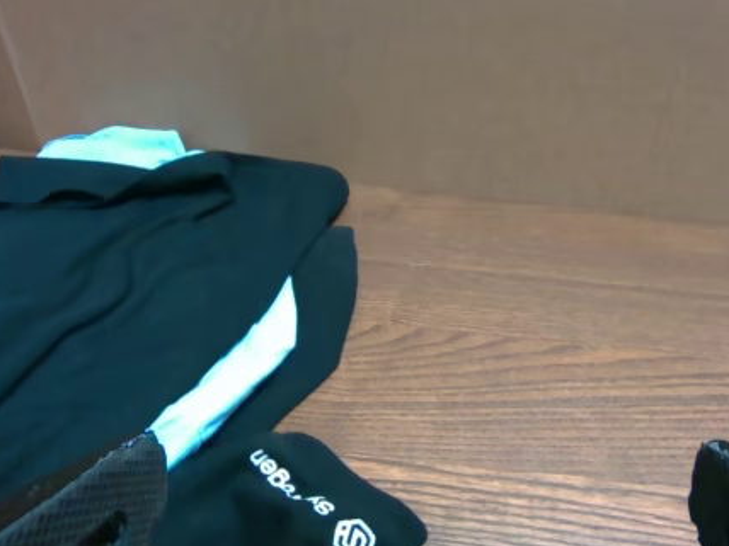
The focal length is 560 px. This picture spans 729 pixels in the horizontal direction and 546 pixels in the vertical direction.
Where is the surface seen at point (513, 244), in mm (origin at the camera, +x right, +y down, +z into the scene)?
(142, -28, 515)

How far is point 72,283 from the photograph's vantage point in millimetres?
413

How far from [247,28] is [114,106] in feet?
0.586

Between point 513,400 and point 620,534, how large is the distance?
99 millimetres

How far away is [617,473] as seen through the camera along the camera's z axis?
0.952ft

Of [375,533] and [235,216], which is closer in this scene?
[375,533]

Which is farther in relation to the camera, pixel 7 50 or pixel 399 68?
pixel 7 50

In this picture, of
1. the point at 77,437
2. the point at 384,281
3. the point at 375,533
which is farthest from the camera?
the point at 384,281

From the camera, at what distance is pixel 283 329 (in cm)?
37.6

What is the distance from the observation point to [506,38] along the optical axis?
50.5cm

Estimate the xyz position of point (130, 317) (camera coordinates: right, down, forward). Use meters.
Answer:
(-0.151, 0.029, 0.381)

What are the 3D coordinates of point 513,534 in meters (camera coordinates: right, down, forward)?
(0.072, 0.127, 0.262)

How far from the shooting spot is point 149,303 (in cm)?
39.6

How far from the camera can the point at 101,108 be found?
2.045 feet

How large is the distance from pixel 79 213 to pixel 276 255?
0.187 meters

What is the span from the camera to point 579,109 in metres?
0.532

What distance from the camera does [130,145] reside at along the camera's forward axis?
60.2 cm

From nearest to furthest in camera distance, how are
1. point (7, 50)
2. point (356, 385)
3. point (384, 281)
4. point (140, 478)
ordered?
point (140, 478) → point (356, 385) → point (384, 281) → point (7, 50)

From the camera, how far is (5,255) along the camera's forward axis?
444 millimetres

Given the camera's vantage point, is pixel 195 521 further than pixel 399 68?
No

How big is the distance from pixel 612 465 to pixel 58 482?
0.293 m

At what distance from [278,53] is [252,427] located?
1.270 ft

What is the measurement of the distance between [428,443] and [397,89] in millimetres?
371
